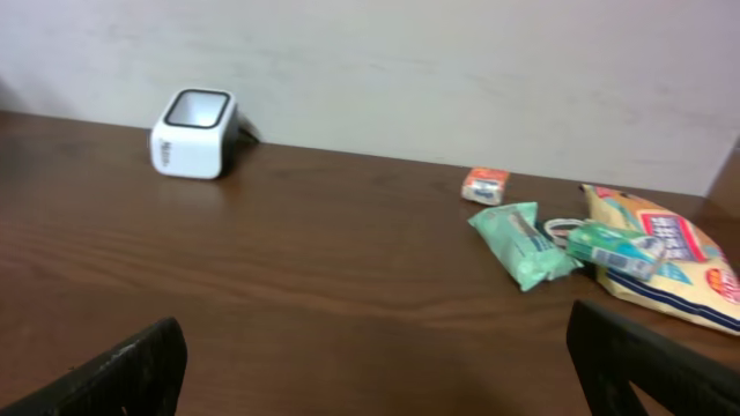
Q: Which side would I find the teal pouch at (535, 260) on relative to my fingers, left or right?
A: right
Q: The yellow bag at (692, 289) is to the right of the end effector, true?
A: Yes.
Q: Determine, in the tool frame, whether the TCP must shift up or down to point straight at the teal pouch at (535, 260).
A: down
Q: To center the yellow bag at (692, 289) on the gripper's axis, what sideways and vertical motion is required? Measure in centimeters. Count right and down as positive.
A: 30.2, 14.3
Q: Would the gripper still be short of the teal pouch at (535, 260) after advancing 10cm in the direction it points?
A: Yes.
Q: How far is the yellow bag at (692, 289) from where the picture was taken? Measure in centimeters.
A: 34.6
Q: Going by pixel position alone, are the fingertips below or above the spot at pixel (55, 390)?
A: Above.
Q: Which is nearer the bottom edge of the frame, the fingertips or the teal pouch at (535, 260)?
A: The fingertips.
